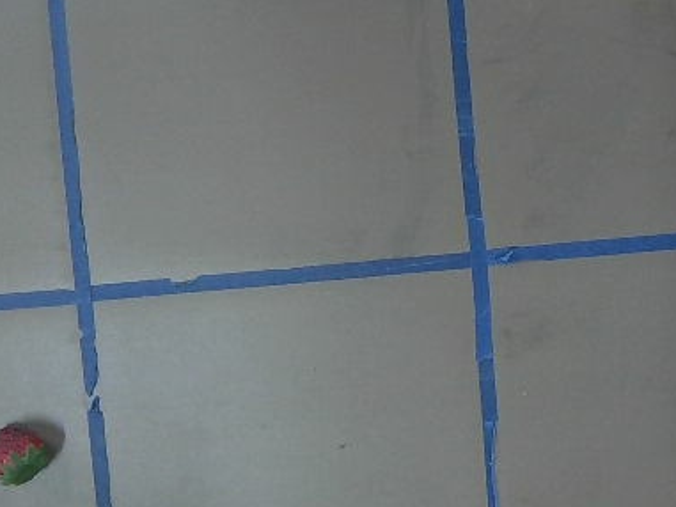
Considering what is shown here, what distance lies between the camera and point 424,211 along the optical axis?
0.503 meters

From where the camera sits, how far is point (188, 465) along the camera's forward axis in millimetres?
521

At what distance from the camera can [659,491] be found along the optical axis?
19.76 inches

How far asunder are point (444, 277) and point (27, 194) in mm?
261

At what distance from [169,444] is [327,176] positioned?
0.193 meters

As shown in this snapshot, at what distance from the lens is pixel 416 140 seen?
50.1cm

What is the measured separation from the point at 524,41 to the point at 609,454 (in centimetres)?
26.0

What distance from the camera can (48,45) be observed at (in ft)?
1.681

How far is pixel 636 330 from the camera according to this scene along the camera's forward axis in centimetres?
49.8

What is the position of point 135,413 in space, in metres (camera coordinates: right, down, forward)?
(-0.125, 0.100, 0.522)

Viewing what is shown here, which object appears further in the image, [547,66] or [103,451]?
[103,451]

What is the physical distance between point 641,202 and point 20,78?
387 millimetres

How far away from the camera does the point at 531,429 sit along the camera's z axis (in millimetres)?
505

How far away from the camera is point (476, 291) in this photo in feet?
1.651

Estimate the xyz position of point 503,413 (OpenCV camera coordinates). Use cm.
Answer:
(10.2, 9.9, 50.6)

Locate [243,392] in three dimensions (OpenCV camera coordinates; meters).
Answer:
(-0.058, 0.086, 0.516)

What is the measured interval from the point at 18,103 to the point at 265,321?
0.201 meters

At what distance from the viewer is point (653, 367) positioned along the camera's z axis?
0.498 meters

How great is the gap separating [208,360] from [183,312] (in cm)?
3.3
